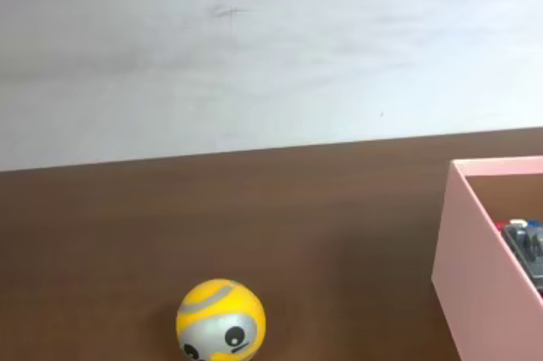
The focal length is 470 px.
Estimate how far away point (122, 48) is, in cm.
55.0
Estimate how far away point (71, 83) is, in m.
0.57
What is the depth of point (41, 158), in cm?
63.2
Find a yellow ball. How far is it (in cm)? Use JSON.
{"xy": [222, 316], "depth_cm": 29.4}
